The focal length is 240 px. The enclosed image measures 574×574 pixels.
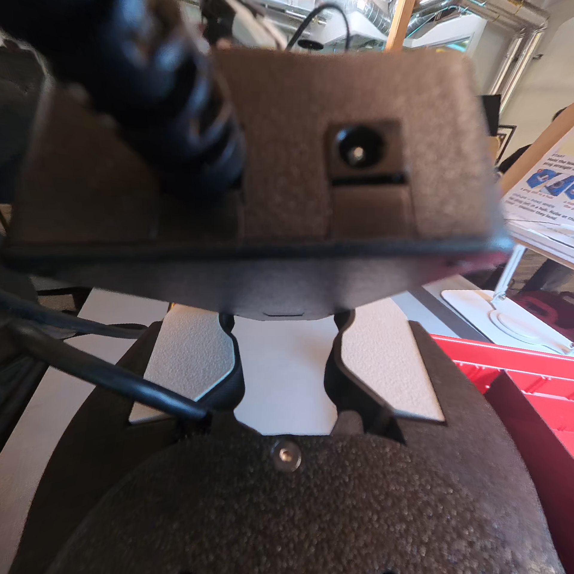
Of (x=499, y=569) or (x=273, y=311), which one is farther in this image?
(x=273, y=311)

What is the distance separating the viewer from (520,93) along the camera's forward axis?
3.68m

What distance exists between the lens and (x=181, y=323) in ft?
0.29

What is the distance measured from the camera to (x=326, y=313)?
0.10 meters

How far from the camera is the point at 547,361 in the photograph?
9.28 inches

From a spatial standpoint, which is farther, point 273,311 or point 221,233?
point 273,311

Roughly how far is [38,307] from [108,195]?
117 mm

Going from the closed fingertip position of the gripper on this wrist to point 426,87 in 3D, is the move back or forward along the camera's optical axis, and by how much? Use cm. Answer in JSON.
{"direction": "back", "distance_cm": 10.7}

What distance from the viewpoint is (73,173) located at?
0.117ft

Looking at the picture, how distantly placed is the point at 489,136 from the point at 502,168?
1.518 ft

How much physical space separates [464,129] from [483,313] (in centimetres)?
55.5

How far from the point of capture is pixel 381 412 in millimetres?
62

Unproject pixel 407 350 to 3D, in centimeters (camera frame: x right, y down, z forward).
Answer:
(3.9, 2.1, 7.9)

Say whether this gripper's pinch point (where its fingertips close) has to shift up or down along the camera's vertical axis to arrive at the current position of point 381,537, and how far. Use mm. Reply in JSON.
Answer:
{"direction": "down", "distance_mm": 50}

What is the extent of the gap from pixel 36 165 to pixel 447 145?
6.1cm

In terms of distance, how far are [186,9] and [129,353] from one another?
21.100 feet

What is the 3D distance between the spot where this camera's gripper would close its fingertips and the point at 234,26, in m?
0.26

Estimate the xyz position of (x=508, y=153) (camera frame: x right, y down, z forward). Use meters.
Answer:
(3.428, -2.065, 3.734)

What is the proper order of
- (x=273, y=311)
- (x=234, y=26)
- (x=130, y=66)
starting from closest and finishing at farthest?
1. (x=130, y=66)
2. (x=273, y=311)
3. (x=234, y=26)

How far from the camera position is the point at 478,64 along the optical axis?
3812 millimetres

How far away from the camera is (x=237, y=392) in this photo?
0.07m

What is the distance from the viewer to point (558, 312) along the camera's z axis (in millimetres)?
1401

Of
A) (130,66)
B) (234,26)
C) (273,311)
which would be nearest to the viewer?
(130,66)

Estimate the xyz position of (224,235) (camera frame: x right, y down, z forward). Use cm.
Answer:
(-0.9, -0.8, 3.5)

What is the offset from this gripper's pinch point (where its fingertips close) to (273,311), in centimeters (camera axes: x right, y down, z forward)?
(-0.4, 1.7, -5.3)

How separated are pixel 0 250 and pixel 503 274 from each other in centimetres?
61.0

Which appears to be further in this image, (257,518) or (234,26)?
(234,26)
